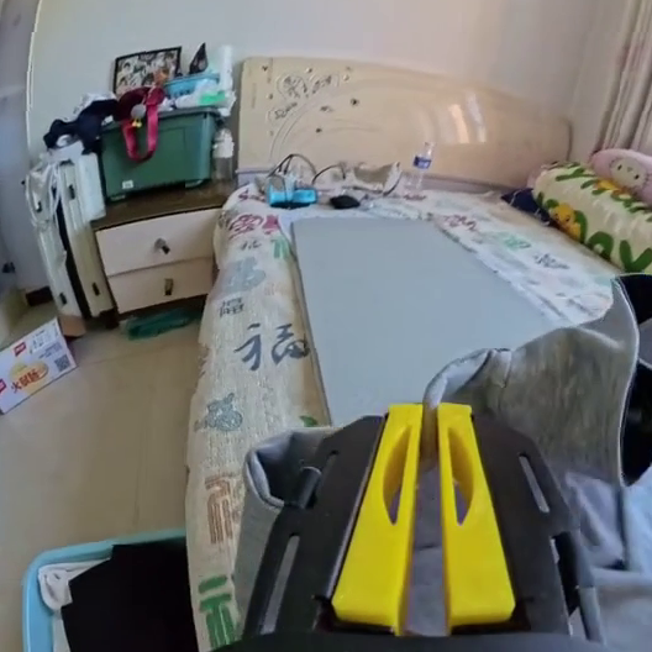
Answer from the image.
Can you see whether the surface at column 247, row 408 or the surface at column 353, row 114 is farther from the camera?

The surface at column 353, row 114 is more distant.

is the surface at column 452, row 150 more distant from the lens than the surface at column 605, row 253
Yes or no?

yes

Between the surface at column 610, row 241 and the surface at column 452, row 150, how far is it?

roughly 1.05 metres

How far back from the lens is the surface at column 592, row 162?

That's 1.29 metres.

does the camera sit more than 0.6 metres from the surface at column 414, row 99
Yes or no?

yes

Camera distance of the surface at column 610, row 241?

The depth is 1.01 metres.

